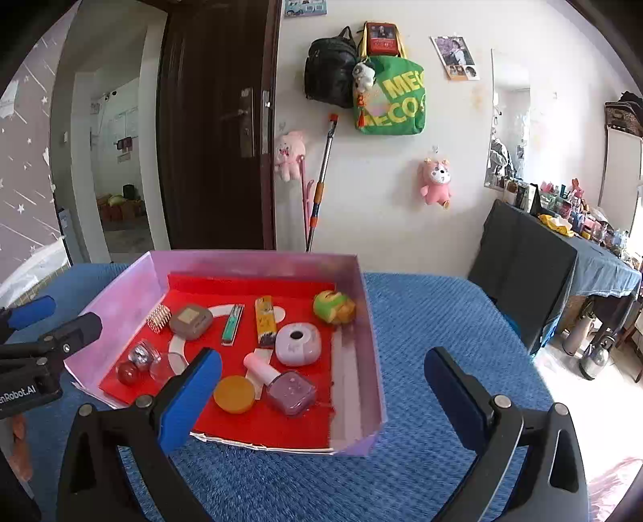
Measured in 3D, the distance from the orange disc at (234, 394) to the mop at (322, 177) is 103.8 centimetres.
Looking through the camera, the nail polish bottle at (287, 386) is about 19.7 centimetres away.
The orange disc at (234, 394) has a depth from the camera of 18.9 centimetres.
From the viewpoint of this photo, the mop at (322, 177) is 105.7 centimetres away.
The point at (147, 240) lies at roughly 250.2 centimetres from the camera.
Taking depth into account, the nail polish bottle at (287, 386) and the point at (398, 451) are 11.2 centimetres apart.
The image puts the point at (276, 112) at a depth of 98.0 centimetres.
